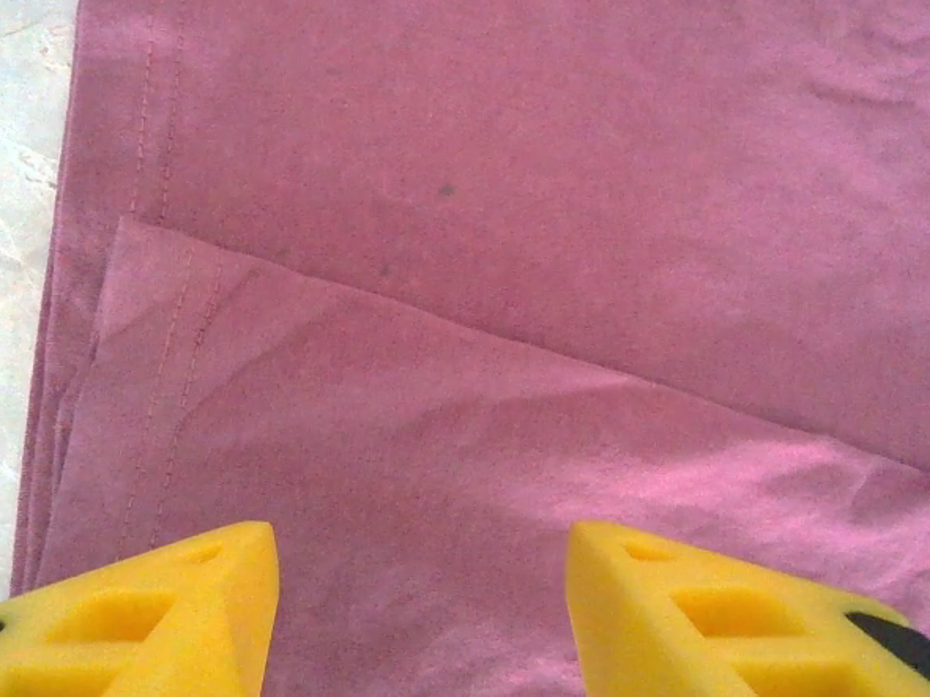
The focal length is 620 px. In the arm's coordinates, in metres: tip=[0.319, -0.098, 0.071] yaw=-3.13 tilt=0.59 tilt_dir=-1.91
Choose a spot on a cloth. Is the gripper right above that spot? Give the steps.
Cloth: pixel (420, 456)
Where the gripper would land: (369, 493)
Offset right in the picture: about 0.011 m
Offset up in the picture: about 0.008 m
Picture right, in the arm's axes = (cos(yaw), sin(yaw)) = (cos(-3.13), sin(-3.13)) = (-1.000, -0.012)
Picture up, in the arm's axes = (-sin(yaw), cos(yaw)) = (0.012, -1.000)
Move = offset right * picture right + offset up * picture up = 0.011 * (-1.000, -0.012) + 0.008 * (0.012, -1.000) = (-0.011, -0.008) m
New position = tip + move = (0.319, -0.098) + (-0.011, -0.008) = (0.308, -0.106) m
Length of the move = sqrt((-0.011)^2 + (-0.008)^2) = 0.014 m
Lined up (within 0.02 m)? 0.014 < 0.02, so yes
